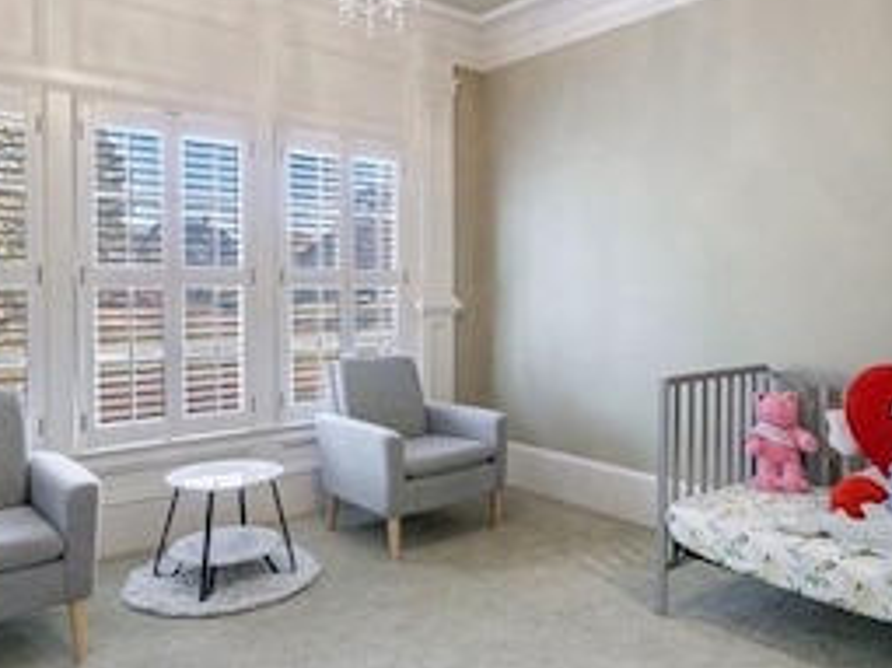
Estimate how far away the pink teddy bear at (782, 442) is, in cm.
334.0
